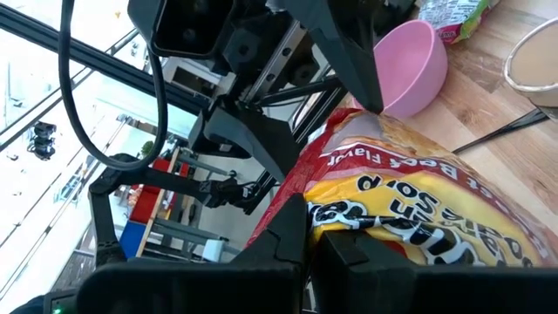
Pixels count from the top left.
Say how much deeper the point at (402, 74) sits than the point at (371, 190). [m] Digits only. 0.37
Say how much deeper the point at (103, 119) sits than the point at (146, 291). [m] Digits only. 3.78
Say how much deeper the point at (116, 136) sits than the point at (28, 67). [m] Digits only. 0.93
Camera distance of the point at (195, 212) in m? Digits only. 3.72
